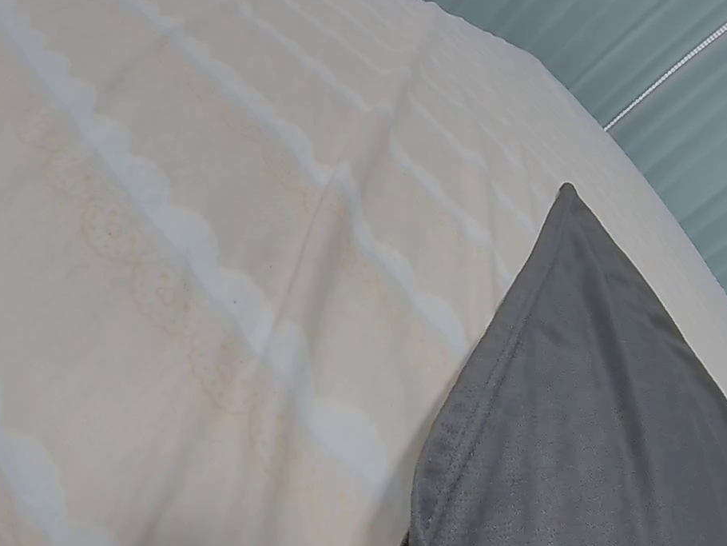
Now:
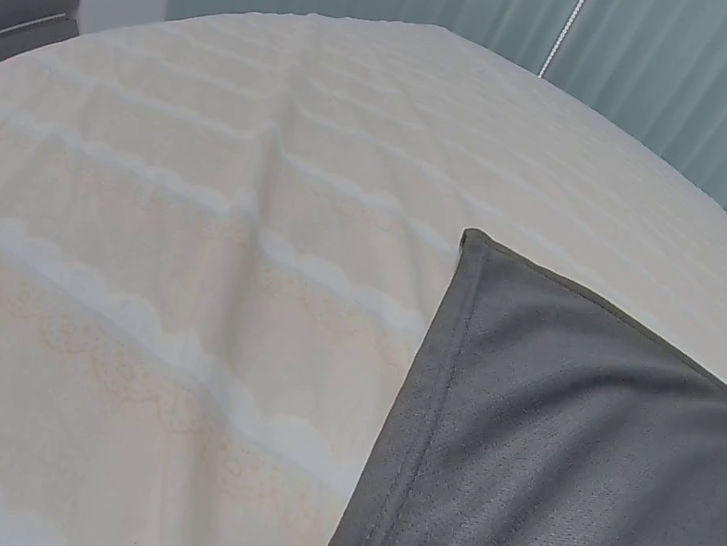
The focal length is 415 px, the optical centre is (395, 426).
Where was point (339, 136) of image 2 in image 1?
[447, 102]
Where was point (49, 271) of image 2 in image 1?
[230, 85]
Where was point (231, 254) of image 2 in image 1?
[368, 137]
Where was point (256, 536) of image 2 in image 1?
[359, 302]
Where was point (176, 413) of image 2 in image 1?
[318, 207]
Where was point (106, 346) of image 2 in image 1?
[272, 147]
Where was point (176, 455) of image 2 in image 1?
[314, 229]
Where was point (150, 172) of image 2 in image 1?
[309, 61]
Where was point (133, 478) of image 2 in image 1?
[280, 228]
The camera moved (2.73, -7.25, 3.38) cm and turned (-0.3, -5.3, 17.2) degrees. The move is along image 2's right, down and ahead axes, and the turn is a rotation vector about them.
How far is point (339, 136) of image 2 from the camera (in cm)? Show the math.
In image 1: (447, 102)
Lens distortion: too large to triangulate
Depth: about 25.3 cm
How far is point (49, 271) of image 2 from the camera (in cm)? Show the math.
In image 1: (230, 85)
Lens distortion: too large to triangulate
Depth: about 12.6 cm
